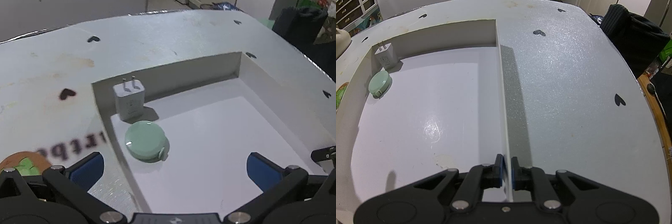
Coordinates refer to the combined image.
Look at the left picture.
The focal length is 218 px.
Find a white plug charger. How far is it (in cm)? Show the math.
Position in the image: (129, 102)
Endpoints: (115, 103), (144, 98)
Span in pixels = sqrt((144 - 115)^2 + (103 - 98)^2) = 29 px
Real span: about 3.9 cm
Distance from the camera = focal length * real span / span in pixels = 218 * 3.9 / 29 = 29.3 cm
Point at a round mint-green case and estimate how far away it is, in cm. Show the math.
Position in the image: (146, 143)
Endpoints: (143, 120), (150, 162)
Span in pixels = sqrt((150 - 143)^2 + (162 - 120)^2) = 43 px
Real span: about 5.4 cm
Distance from the camera = focal length * real span / span in pixels = 218 * 5.4 / 43 = 27.4 cm
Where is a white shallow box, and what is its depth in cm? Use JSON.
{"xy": [233, 121], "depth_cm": 31.7}
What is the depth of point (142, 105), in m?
0.289
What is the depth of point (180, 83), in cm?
34.2
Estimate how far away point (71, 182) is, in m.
0.080
